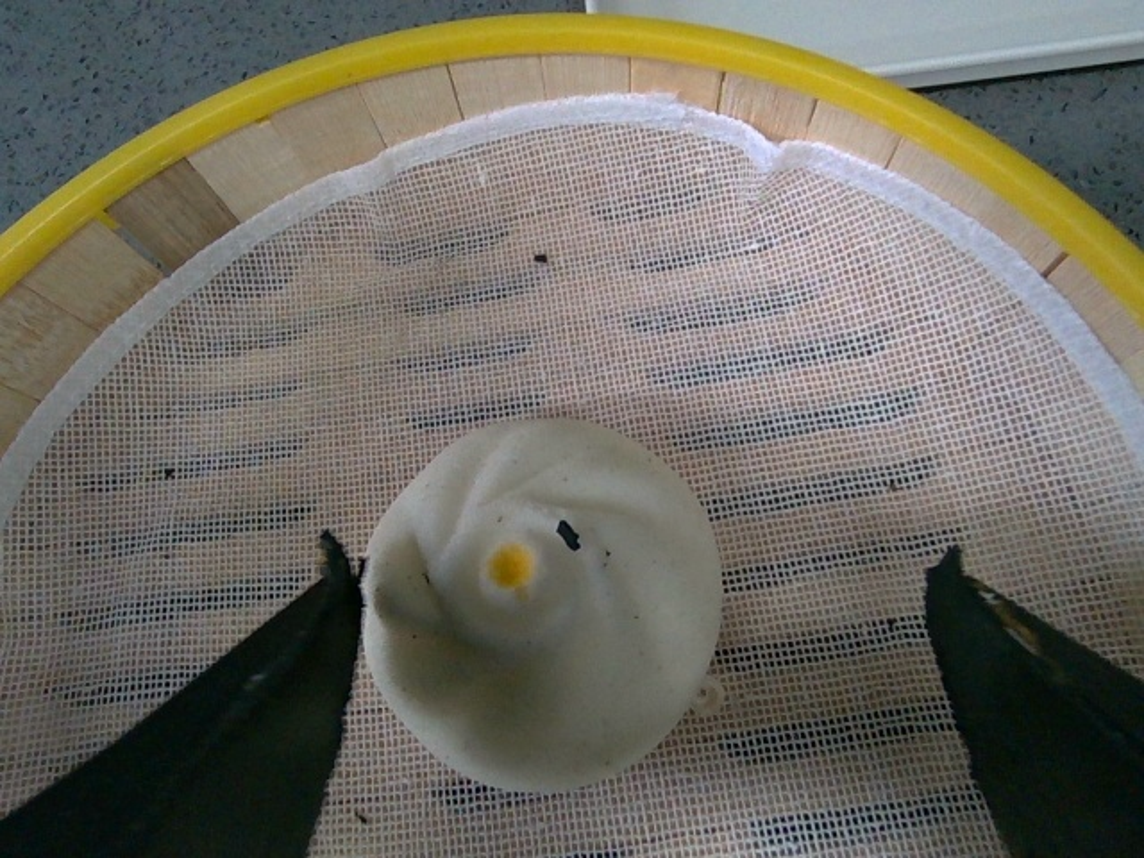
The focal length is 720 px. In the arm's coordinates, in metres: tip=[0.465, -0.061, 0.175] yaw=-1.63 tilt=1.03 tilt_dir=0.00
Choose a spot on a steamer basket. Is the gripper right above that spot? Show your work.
Steamer basket: pixel (93, 249)
Going straight down, the gripper lands at: (634, 589)
Error right in the image ≈ -0.096 m
Error up in the image ≈ 0.061 m
Image right, in the arm's axes = (cos(yaw), sin(yaw)) = (cos(-1.63), sin(-1.63)) = (-0.059, -0.998)
Image up, in the arm's axes = (-sin(yaw), cos(yaw)) = (0.998, -0.059)
Move = error right * image right + error up * image up = -0.096 * (-0.059, -0.998) + 0.061 * (0.998, -0.059) = (0.067, 0.092) m
New position = tip + move = (0.465, -0.061) + (0.067, 0.092) = (0.532, 0.031) m
Distance to move = sqrt(0.067^2 + 0.092^2) = 0.114 m
Lined up (within 0.02 m)? 0.114 >= 0.02, so no
